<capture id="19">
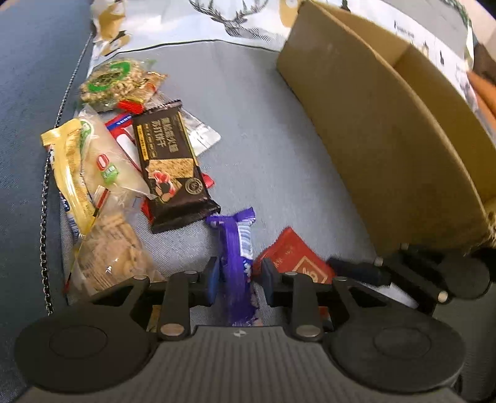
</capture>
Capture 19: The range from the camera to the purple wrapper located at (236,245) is 0.157 m.
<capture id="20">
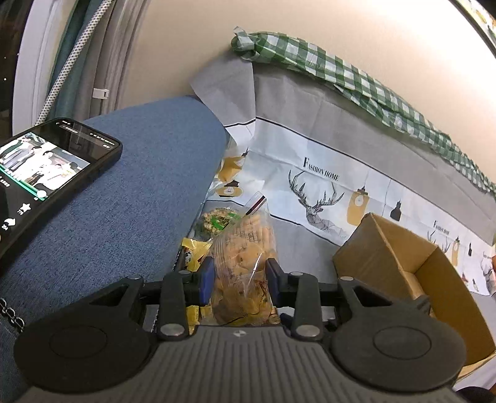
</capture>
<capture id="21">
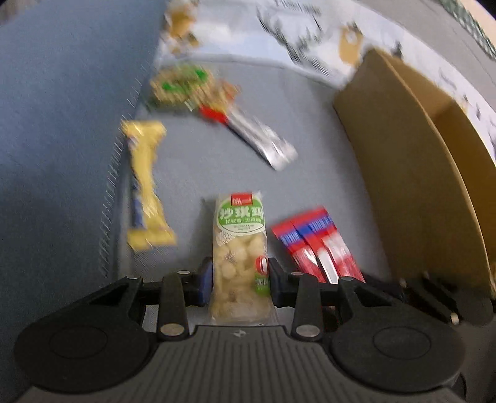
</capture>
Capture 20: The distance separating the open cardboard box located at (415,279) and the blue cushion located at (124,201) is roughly 0.651 m.
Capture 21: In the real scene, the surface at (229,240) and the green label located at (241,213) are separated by 0.020 m, point to point.
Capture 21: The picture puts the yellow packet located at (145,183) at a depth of 0.169 m.
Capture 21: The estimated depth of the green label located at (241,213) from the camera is 0.149 m.
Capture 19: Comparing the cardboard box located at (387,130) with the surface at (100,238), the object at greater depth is the cardboard box located at (387,130).
